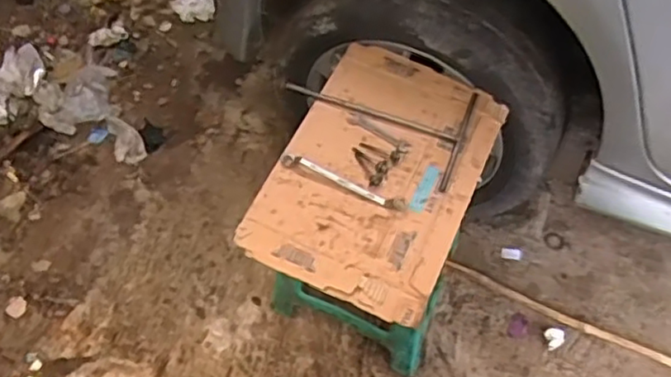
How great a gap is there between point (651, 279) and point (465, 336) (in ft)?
1.424

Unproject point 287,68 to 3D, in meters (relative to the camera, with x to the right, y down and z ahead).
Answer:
(-0.089, -0.226, 1.230)

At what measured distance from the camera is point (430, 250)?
36.94 inches

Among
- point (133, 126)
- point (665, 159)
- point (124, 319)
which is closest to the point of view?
point (665, 159)

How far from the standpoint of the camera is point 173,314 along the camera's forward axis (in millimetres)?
1329

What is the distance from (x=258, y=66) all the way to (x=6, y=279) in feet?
2.380

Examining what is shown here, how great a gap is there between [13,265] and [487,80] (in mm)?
1003

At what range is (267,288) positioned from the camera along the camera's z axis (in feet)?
4.503

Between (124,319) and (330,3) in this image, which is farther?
(124,319)

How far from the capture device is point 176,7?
1642mm

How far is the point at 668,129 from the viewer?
981 millimetres

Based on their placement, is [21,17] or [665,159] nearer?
[665,159]

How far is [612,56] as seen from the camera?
0.917 metres

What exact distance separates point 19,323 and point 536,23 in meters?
1.138

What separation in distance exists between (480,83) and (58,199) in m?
0.913

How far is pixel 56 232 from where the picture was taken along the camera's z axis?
136.8cm

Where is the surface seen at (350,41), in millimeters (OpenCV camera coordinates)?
(27, -255, 1139)

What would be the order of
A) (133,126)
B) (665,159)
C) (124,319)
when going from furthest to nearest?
(133,126), (124,319), (665,159)

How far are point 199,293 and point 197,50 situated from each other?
2.009 ft

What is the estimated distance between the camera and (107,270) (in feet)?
4.420

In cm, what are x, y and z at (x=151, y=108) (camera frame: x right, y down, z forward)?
(-42.8, -18.6, 152.5)

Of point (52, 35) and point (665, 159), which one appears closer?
point (665, 159)

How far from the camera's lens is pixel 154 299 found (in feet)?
4.381
